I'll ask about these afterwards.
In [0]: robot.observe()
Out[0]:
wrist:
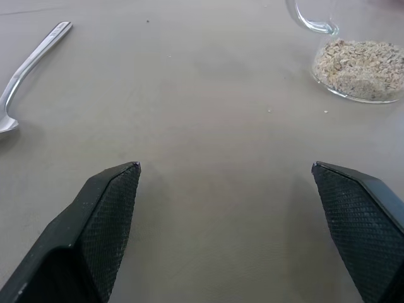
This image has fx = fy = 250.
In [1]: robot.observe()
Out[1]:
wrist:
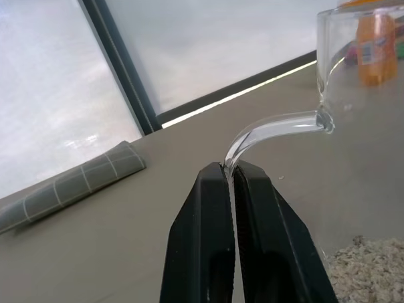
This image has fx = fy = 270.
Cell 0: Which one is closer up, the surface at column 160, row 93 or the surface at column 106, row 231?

the surface at column 106, row 231

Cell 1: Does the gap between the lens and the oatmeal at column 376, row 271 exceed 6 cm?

yes

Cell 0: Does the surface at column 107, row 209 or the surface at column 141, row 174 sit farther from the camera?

the surface at column 141, row 174

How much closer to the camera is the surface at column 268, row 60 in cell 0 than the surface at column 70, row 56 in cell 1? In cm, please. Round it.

47 cm

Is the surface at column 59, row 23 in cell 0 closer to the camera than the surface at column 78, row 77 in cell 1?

yes

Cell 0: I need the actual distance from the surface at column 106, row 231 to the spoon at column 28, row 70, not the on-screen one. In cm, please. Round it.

14 cm

